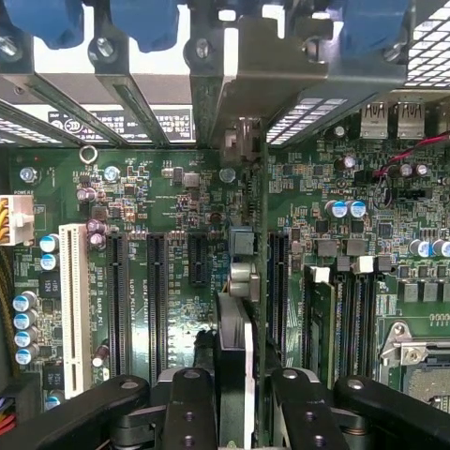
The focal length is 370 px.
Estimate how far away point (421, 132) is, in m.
0.17
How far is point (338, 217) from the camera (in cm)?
19.1
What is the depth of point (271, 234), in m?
0.19
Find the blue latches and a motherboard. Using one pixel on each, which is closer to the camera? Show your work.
Blue latches: pixel (56, 19), depth ≈ 6.7 cm
Motherboard: pixel (149, 188), depth ≈ 18.8 cm
Comparison: 6.7 < 18.8
Closer to the camera: blue latches
